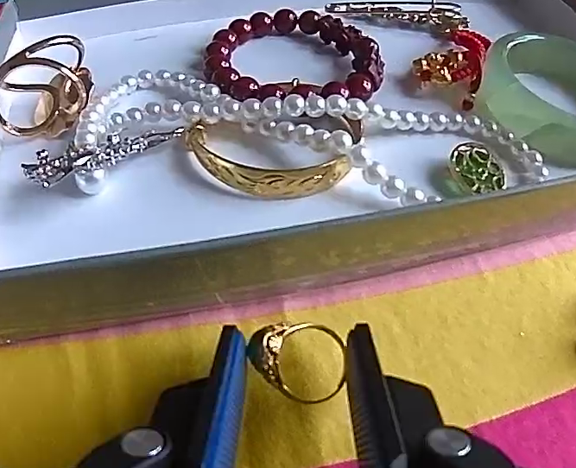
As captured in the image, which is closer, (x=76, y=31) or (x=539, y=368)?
(x=539, y=368)

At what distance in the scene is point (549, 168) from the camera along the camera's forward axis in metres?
0.18

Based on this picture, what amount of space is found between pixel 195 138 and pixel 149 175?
20 mm

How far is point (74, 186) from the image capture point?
0.556 feet

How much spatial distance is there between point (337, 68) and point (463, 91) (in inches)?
2.16

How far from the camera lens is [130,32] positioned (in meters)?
0.23

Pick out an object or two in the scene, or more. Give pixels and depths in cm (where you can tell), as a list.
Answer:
- gold ring (299, 361)
- shallow grey tray (299, 267): 13.6 cm
- jade bangle (562, 98)
- dark red bead bracelet (294, 54)
- pearl necklace (294, 106)
- green pendant (476, 169): 17.2 cm

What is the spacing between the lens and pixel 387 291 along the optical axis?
0.495ft

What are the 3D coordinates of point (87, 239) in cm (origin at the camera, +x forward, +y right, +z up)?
(15.6, -6.2, -0.2)

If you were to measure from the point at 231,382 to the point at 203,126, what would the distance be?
11.0 cm

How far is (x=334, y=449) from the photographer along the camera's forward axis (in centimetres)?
12.2

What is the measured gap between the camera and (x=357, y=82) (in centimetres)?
18.7

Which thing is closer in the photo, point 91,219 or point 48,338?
point 48,338

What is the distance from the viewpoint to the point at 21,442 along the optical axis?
0.12 meters

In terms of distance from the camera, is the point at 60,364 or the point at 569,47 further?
the point at 569,47

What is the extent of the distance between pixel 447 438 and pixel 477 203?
0.238 ft

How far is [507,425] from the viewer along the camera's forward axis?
0.12 meters

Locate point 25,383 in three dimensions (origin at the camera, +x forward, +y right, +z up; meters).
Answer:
(0.128, -0.071, -0.041)
